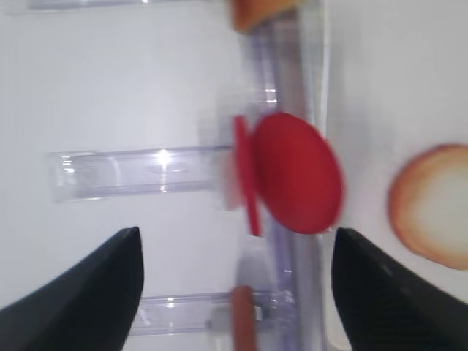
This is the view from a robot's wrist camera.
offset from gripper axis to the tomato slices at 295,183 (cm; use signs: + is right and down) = [3.6, 2.0]
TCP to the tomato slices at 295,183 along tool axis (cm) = 8.9
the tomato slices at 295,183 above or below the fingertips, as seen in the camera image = above
